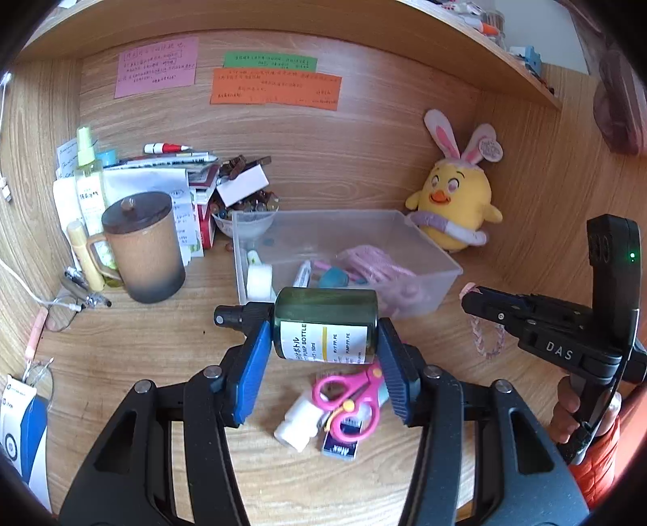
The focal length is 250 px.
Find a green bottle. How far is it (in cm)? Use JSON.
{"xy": [315, 324], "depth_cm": 11.2}
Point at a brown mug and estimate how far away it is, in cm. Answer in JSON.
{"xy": [140, 232], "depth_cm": 19.9}
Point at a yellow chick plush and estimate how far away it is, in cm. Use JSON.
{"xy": [455, 196], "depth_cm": 38.6}
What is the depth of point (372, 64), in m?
0.326
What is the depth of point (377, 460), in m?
0.158
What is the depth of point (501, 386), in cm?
5.8
